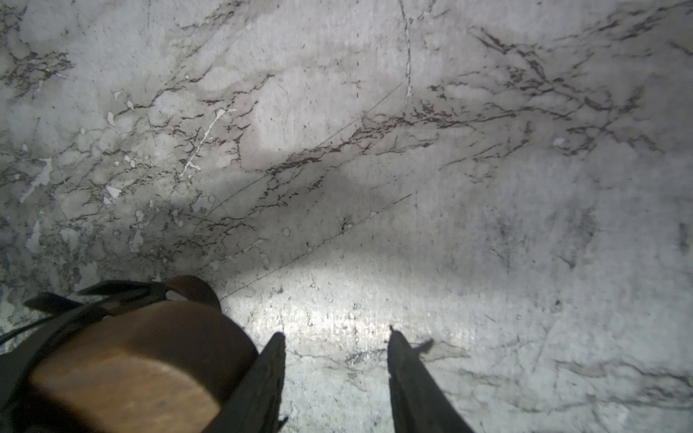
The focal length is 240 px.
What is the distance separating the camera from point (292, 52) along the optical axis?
13.7cm

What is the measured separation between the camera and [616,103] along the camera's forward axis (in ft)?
0.356

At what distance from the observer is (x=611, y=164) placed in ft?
0.363

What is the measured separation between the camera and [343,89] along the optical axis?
0.436 feet

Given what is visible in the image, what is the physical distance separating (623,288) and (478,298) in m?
0.063

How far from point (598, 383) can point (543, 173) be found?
0.100 meters

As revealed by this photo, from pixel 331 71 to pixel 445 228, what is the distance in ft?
0.330

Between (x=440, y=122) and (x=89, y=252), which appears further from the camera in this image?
(x=89, y=252)

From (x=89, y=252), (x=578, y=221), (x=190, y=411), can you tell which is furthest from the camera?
(x=89, y=252)

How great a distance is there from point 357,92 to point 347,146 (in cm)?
2.7

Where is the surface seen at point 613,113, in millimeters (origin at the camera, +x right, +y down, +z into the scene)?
(125, -40, 109)

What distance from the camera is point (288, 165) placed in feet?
0.469

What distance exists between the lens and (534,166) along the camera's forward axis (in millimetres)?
117

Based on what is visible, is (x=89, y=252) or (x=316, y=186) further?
(x=89, y=252)

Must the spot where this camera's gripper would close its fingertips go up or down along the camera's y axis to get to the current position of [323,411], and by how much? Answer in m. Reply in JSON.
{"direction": "down", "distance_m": 0.067}

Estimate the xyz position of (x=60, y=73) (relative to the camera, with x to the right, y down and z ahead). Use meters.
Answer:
(-0.198, -0.091, 0.172)

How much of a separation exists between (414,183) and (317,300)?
0.085 meters

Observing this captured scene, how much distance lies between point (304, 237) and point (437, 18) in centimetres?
12.8

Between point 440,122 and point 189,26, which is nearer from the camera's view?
point 440,122

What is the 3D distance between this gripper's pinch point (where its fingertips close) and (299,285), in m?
0.058

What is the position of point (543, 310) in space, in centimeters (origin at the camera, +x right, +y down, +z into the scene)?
(10.4, 4.7, 12.1)

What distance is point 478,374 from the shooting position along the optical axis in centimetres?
13.0

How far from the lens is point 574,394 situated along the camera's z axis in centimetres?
12.2

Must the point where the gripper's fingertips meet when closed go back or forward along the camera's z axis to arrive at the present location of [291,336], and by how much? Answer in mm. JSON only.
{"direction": "forward", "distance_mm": 57}

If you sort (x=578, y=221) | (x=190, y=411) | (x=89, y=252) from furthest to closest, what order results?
1. (x=89, y=252)
2. (x=578, y=221)
3. (x=190, y=411)

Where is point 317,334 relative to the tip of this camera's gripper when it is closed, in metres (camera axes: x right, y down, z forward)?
(-0.013, 0.020, 0.053)

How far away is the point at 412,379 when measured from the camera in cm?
7.0
